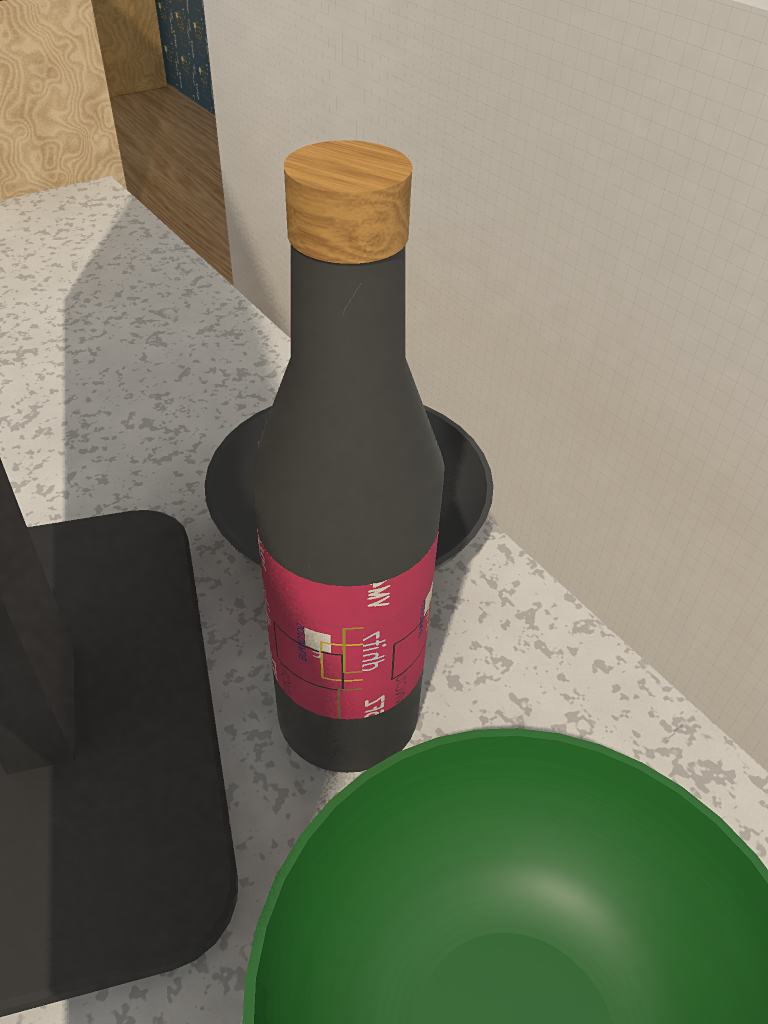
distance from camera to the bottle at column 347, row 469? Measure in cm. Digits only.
23.1
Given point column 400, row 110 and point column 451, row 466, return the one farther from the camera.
point column 400, row 110
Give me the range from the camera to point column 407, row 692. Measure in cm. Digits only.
31.4
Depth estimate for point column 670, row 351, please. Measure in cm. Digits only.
44.4
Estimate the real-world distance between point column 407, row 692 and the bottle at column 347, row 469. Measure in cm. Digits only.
11.7
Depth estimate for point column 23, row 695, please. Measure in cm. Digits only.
29.1
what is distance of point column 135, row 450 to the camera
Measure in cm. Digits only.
47.2
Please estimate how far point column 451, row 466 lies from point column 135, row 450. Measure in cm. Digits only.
18.0
